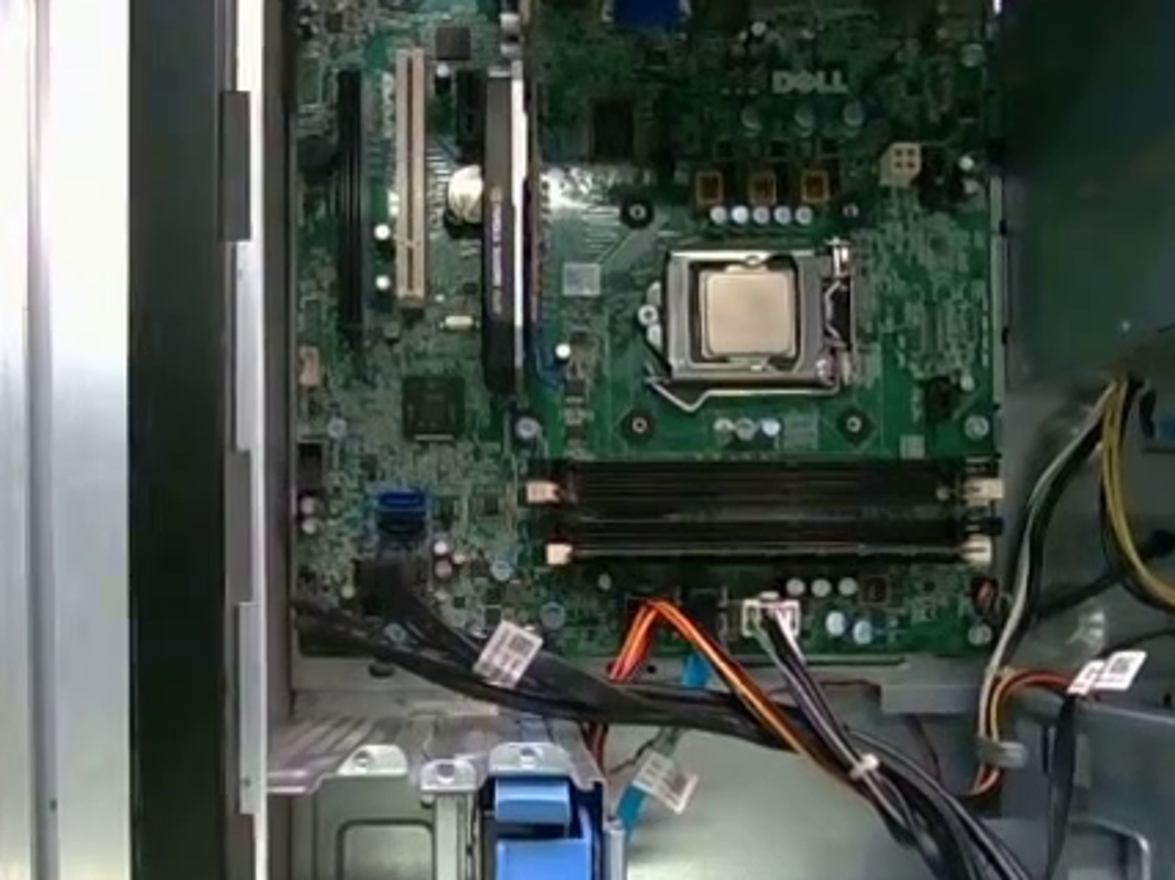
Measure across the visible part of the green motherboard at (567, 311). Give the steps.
Actual size ≈ 24.4 cm
Endpoints: (299, 309), (995, 316)
Size in the image = √((995 − 299)² + (316 − 309)²) = 696 px
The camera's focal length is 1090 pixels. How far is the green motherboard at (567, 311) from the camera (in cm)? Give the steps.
Distance = focal length × actual size ÷ size in the image = 1090 × 24.4 ÷ 696 = 38.2 cm
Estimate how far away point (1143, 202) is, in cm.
30.3
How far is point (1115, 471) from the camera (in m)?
0.355
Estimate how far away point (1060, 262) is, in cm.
35.0
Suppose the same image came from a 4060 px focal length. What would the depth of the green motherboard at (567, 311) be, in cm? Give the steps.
Distance = focal length × actual size ÷ size in the image = 4060 × 24.4 ÷ 696 = 142.3 cm
